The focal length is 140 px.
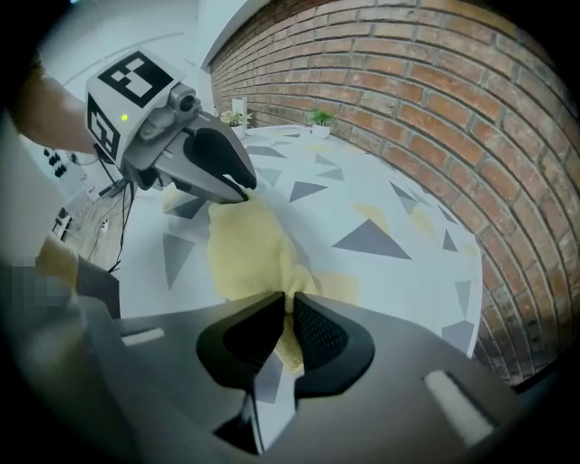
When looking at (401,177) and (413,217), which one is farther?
(401,177)

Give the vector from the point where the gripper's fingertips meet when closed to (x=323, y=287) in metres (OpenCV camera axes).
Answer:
(0.037, 0.004, 0.012)

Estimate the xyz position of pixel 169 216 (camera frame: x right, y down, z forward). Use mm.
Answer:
(-177, -15, 157)

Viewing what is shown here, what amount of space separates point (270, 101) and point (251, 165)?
78.0 cm

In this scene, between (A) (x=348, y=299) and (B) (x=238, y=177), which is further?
(B) (x=238, y=177)

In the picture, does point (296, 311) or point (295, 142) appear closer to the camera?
point (296, 311)

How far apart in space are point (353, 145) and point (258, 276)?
1.607 feet

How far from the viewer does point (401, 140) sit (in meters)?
0.268

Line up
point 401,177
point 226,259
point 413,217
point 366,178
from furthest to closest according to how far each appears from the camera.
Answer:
point 401,177
point 366,178
point 413,217
point 226,259

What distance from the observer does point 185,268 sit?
0.115m

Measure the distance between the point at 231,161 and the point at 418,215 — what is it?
32.5 centimetres

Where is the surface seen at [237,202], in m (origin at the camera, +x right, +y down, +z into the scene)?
(-0.061, -0.028, 0.148)

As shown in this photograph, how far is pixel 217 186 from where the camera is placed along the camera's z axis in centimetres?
12.5

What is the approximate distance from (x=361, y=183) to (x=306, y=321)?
0.253 m

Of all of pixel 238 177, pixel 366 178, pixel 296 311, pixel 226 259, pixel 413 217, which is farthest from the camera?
pixel 366 178

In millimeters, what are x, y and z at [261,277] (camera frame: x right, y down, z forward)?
(-26, 44, 111)

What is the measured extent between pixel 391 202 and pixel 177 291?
0.332 metres

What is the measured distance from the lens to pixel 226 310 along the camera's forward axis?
68mm

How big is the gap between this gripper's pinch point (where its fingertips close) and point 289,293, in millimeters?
8

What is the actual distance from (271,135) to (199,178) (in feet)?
1.257

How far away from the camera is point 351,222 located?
0.572ft

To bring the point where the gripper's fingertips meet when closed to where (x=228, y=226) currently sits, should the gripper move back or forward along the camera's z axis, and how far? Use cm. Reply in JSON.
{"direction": "forward", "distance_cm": 3.1}

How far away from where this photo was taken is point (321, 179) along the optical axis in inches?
9.27

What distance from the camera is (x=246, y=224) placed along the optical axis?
134 mm

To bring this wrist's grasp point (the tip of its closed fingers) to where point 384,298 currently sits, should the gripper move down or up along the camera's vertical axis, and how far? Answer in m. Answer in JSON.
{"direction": "down", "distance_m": 0.020}

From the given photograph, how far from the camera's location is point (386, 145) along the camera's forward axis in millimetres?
311

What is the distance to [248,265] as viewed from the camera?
11.4 centimetres
